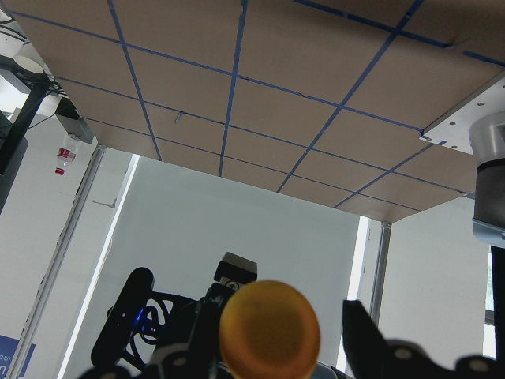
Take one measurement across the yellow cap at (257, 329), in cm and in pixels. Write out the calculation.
True size: about 3.6 cm
Edge pixels: (219, 329), (319, 329)
Size in the image = 319 - 219 = 100 px
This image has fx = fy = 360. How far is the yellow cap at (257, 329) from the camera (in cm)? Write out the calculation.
Distance from the camera = focal length * true size / size in the image = 360 * 3.6 / 100 = 13.0 cm
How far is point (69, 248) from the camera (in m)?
1.291
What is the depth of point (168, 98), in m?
0.932
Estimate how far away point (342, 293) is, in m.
2.284
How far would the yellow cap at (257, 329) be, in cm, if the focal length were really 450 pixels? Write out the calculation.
Distance from the camera = focal length * true size / size in the image = 450 * 3.6 / 100 = 16.2 cm
